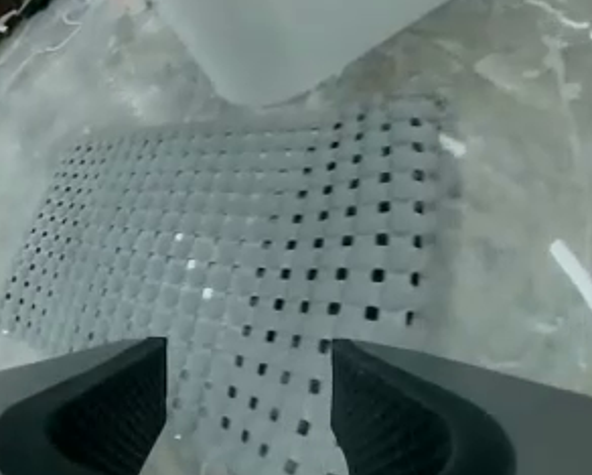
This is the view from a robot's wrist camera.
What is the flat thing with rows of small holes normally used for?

Covering a surface, often to prevent slipping

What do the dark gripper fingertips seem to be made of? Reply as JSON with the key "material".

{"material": "rubber or plastic"}

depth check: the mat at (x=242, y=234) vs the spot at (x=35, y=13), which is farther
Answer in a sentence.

That's the spot at (x=35, y=13).

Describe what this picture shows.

A grey mat with a grid of small square holes lies on a mottled grey-green surface, with a smooth pale object at the top and two dark gripper fingers at the bottom.

